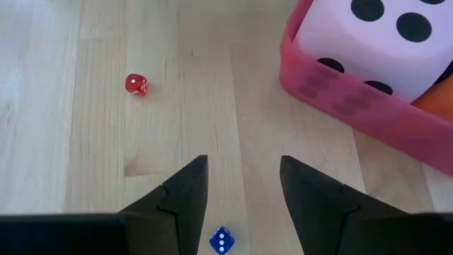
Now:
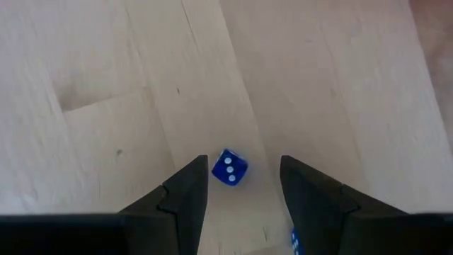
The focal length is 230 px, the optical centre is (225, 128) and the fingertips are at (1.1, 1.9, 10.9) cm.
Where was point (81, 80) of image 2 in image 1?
[141, 158]
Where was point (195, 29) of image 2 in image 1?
[219, 141]
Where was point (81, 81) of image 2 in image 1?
[141, 159]
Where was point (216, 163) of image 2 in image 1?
[213, 235]
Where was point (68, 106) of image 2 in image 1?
[129, 173]
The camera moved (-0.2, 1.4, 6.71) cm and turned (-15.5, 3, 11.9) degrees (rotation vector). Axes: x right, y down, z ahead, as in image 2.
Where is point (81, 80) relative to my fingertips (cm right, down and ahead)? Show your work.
Match in image 1: (141, 158)
Lens distortion: small
Without the rotation = (141, 158) rotated by (15.5, -3, -11.9) degrees = (130, 114)
Disparity in x = 130 - 81 = 49 px
Pixels from centre = 130 - 225 = -95 px
Depth = (focal length × move right - pixels from centre × move ahead) / disparity = (230 × (-0.2) - (-95) × 6.71) / 49 = (-46 - (-637.45)) / 49 = 591.45 / 49 = 12.1 cm
Right of the camera = (x - centre x) × depth / focal length = (81 - 225) × 12.1 / 230 = -7.6 cm
Down from the camera = (y - centre y) × depth / focal length = (80 - 128) × 12.1 / 230 = -2.5 cm
Offset = (right, down, depth) - fingertips = (-7.6, -2.5, 12.1) - (1.1, 1.9, 10.9) = (-8.7, -4.4, 1.2) cm
Would the fingertips close on that exact spot? no
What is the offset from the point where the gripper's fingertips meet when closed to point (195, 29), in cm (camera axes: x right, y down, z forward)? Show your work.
Match in image 1: (219, 141)
Lens distortion: small
Without the rotation = (219, 141) rotated by (15.5, -3, -11.9) degrees = (203, 81)
Disparity in y = 81 - 29 = 52 px
Pixels from centre = 81 - 128 = -47 px
Depth = (focal length × move down - pixels from centre × move ahead) / disparity = (230 × 1.4 - (-47) × 6.71) / 52 = (322 - (-315.37)) / 52 = 637.37 / 52 = 12.3 cm
Right of the camera = (x - centre x) × depth / focal length = (195 - 225) × 12.3 / 230 = -1.6 cm
Down from the camera = (y - centre y) × depth / focal length = (29 - 128) × 12.3 / 230 = -5.3 cm
Offset = (right, down, depth) - fingertips = (-1.6, -5.3, 12.3) - (1.1, 1.9, 10.9) = (-2.7, -7.2, 1.4) cm
Would the fingertips close on that exact spot? no
